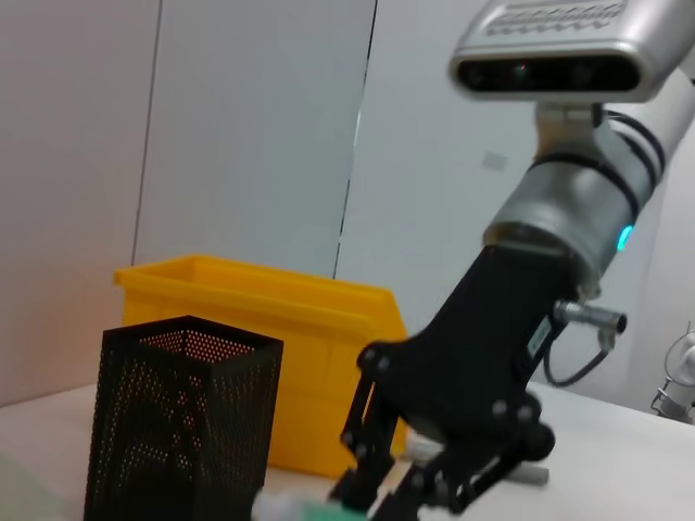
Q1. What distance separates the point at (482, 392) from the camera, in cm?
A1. ~26.9 centimeters

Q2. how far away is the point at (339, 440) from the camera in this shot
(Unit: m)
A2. ~0.459 meters

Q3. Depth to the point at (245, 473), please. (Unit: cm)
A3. ~37.3 centimeters

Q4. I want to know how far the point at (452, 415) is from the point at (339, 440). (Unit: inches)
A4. ~8.1 inches

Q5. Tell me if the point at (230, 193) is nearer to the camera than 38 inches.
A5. yes

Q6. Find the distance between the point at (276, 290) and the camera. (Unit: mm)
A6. ~580 millimeters

